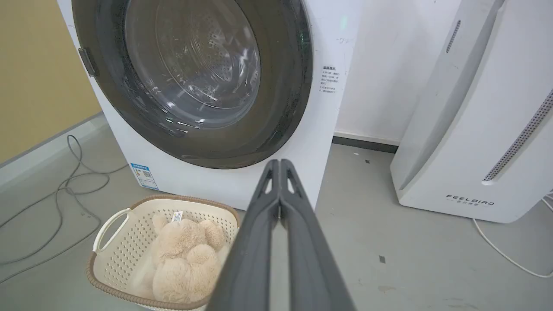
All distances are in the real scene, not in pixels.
The point at column 362, row 37 lies at a distance from the point at column 92, row 52 of about 31 in.
The vector from the point at column 339, row 140 to the point at column 145, row 128 has a length of 32 in.
Depth comparison of the point at column 453, row 266 and the point at column 262, row 90: the farther is the point at column 453, row 266.
In this photo, of the point at column 362, row 37 and the point at column 145, row 128, the more distant one is the point at column 362, row 37.
